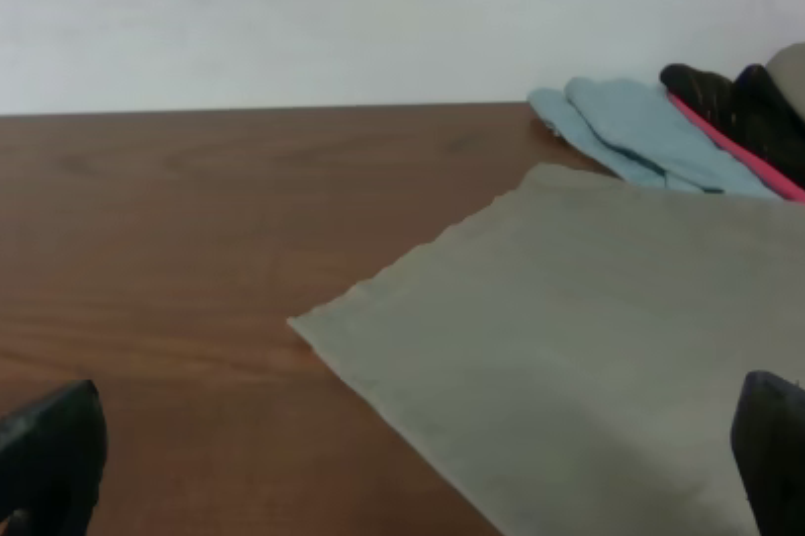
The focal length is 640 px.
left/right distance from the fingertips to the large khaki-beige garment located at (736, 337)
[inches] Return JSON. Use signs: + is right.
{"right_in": 6.5}
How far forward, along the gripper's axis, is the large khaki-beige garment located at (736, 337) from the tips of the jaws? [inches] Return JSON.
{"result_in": 7.8}
